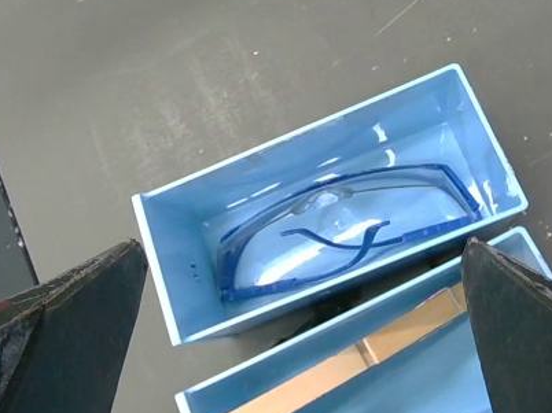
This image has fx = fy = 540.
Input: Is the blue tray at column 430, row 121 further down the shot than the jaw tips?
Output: no
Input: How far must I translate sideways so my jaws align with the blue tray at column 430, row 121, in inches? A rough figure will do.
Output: right: 3 in
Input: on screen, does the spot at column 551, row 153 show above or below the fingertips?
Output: above
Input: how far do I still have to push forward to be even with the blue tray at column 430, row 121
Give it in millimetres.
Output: about 139 mm
